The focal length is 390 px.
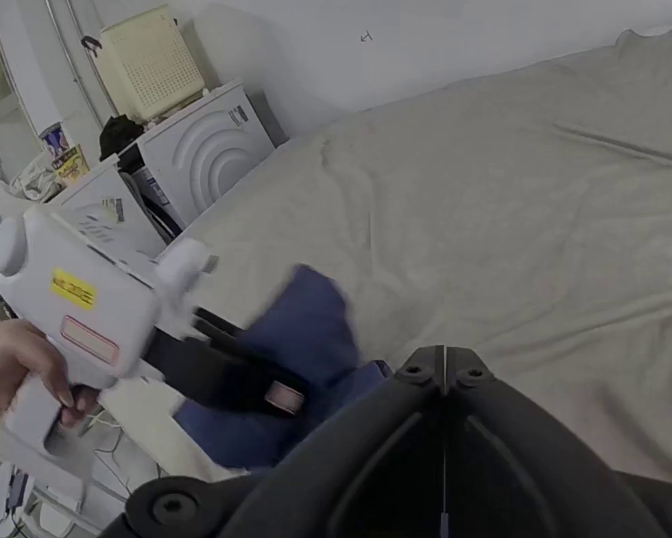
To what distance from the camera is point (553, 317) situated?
1.024ft

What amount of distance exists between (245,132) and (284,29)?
0.45 meters

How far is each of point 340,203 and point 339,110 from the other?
36.76 inches

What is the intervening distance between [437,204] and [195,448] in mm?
473

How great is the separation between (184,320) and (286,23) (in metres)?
1.50

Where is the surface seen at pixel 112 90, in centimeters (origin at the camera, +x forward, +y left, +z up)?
(150.7, 107.4, 71.5)

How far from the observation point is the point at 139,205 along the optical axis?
1.26 metres

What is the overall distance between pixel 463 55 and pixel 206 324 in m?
1.19

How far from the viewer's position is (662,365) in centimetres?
21.6

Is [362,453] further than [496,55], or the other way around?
[496,55]

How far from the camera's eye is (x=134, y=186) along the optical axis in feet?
4.18

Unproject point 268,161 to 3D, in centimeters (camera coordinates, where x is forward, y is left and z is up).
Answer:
(138.7, 25.6, 37.6)

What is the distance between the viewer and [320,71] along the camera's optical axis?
1.43m

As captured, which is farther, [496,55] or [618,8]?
[496,55]

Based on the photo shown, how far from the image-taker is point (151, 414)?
22.42 inches

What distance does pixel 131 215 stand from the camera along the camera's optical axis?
4.059ft

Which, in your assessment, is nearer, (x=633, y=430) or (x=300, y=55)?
(x=633, y=430)

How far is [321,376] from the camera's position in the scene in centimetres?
28.9

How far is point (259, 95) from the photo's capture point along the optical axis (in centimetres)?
170.7

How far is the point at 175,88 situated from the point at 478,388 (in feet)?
6.03

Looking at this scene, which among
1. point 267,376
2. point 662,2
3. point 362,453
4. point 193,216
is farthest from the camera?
point 193,216

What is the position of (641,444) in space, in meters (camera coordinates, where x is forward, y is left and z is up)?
(0.193, -0.188, -0.133)

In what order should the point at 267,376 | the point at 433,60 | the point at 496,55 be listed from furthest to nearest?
the point at 433,60
the point at 496,55
the point at 267,376
